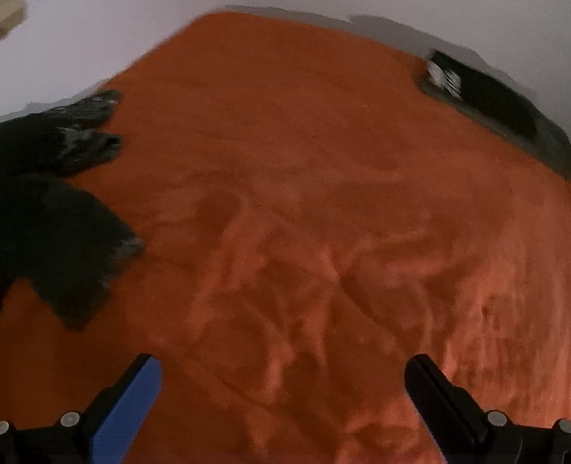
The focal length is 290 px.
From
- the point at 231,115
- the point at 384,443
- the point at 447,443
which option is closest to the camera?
the point at 447,443

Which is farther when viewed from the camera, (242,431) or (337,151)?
(337,151)

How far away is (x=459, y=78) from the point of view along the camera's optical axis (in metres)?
0.588

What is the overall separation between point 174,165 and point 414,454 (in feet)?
1.856

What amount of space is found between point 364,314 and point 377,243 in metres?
0.108

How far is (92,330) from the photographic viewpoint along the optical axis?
31.5 centimetres

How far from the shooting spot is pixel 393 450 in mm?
257

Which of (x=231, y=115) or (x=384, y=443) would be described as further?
(x=231, y=115)

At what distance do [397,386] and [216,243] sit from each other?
0.300 m

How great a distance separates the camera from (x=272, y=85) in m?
0.604

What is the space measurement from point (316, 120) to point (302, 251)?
0.942 ft

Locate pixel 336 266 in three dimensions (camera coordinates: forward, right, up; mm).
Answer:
(381, 68, -46)

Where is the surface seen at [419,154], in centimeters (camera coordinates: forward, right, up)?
(50.0, 25.3, 15.4)

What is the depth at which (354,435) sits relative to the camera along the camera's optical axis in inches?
10.53

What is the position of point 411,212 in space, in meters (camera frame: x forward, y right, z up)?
(0.430, 0.200, 0.035)

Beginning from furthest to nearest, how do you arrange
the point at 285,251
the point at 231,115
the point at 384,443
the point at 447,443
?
the point at 231,115 → the point at 285,251 → the point at 384,443 → the point at 447,443

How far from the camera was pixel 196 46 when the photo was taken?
0.738 metres

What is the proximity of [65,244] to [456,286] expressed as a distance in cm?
60.2

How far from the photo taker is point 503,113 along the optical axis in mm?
554

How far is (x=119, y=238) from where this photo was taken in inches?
14.18

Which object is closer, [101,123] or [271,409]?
[271,409]

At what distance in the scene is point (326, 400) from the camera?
29.1 cm

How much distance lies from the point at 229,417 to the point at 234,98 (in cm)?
58.2
